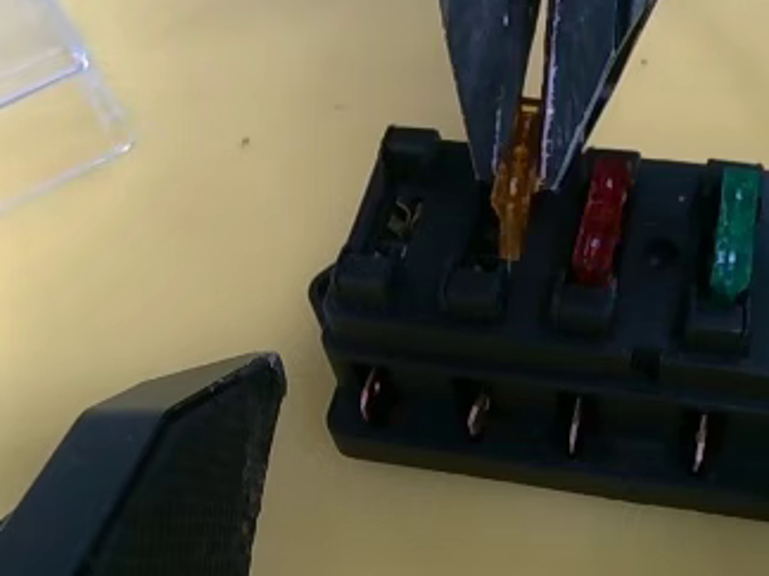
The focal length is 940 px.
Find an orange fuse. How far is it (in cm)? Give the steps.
Position in the image: (516, 186)
Endpoints: (510, 261), (521, 98)
Span in the image = √((521 - 510)² + (261 - 98)²) = 163 px
True span ≈ 2.2 cm
Depth = focal length · true span / span in the image = 940 · 2.2 / 163 = 12.7 cm
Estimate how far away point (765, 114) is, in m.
0.180
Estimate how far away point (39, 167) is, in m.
0.182
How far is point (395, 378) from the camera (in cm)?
13.9
